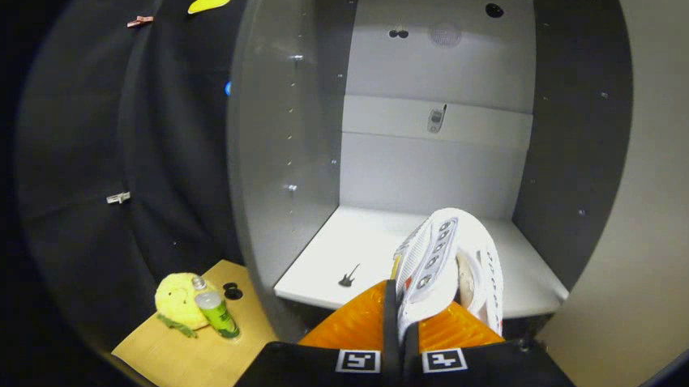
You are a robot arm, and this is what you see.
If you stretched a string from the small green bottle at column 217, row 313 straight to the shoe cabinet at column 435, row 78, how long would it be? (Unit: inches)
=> I get 26 in.
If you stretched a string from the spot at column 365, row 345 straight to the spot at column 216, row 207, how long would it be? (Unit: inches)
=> I get 30 in.
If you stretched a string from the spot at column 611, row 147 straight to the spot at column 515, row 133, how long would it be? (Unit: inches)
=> I get 10 in.
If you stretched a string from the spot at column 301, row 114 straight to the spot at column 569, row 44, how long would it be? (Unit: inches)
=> I get 15 in.
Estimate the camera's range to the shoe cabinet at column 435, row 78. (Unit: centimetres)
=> 40 cm, roughly.
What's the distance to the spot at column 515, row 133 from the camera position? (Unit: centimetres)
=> That's 39 cm.
